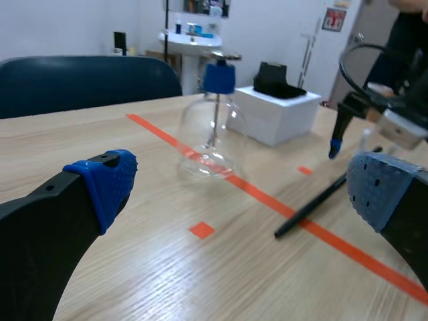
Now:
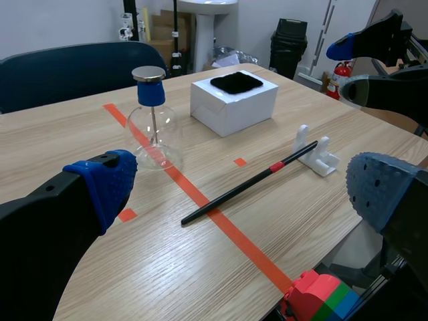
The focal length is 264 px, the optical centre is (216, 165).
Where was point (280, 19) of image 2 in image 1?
[262, 63]
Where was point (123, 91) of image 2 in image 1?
[144, 103]
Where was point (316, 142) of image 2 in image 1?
[380, 148]
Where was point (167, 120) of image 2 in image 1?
[233, 114]
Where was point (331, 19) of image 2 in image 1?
[309, 62]
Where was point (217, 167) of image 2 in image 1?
[282, 176]
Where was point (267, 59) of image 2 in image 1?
hidden
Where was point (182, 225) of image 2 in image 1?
[278, 239]
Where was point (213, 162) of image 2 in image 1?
[276, 171]
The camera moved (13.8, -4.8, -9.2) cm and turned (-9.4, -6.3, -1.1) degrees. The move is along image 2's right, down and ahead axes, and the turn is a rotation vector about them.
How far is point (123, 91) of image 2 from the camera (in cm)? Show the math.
Same point in image 1: (144, 103)
Lens distortion: small
Corrected for the turn = (144, 103) rotated by (9.4, 6.3, 1.1) degrees = (173, 56)
Parallax in x = 173 - 123 = 50 px
Pixels from centre = 173 - 216 = -43 px
Depth = (focal length * move right - pixels from centre * move ahead) / parallax = (264 * 13.8 - (-43) * (-9.2)) / 50 = (3643.2 - 395.6) / 50 = 3247.6 / 50 = 65.0 cm
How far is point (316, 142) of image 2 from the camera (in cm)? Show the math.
Same point in image 1: (380, 148)
Lens distortion: small
Corrected for the turn = (380, 148) rotated by (9.4, 6.3, 1.1) degrees = (429, 104)
Parallax in x = 429 - 316 = 113 px
Pixels from centre = 429 - 216 = 213 px
Depth = (focal length * move right - pixels from centre * move ahead) / parallax = (264 * 13.8 - 213 * (-9.2)) / 113 = (3643.2 - (-1959.6)) / 113 = 5602.8 / 113 = 49.6 cm
